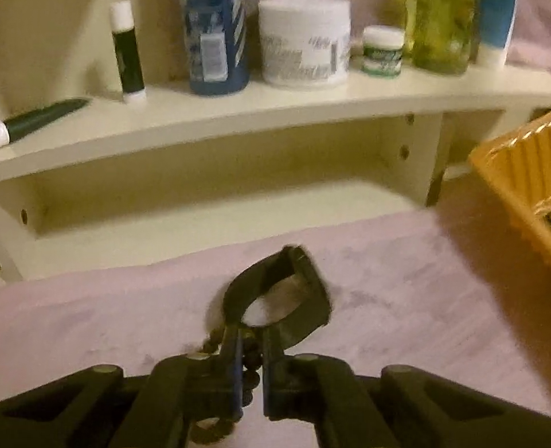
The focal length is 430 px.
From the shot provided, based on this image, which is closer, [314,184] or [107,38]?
[107,38]

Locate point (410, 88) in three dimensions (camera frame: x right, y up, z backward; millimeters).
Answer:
(94, 94, -277)

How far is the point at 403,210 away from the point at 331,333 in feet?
0.469

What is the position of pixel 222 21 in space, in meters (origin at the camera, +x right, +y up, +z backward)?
(-0.031, 0.123, -0.237)

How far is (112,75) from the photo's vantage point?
29.0 cm

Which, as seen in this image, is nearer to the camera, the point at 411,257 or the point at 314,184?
the point at 411,257

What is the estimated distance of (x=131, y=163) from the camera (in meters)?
0.343

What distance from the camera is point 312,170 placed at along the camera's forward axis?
377mm

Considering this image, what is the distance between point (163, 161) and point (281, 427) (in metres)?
0.241

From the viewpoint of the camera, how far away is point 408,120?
0.335 m

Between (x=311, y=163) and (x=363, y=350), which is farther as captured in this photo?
(x=311, y=163)

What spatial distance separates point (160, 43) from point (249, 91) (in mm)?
78

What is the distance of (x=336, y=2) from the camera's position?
25.7 cm

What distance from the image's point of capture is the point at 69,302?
0.249m

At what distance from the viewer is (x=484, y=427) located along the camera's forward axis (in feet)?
0.210

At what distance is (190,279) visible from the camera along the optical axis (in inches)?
10.49

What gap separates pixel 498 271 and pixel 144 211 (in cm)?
27.3

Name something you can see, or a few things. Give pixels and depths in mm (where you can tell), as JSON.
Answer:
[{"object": "blue spray bottle", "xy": [214, 14], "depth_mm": 233}, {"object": "cream shelf", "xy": [266, 111], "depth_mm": 248}, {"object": "dark beaded string", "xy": [249, 384]}, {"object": "pink cloth", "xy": [65, 329], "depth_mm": 232}, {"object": "white jar", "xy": [304, 42], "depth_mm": 251}, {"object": "black watch", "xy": [280, 292], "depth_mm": 256}]
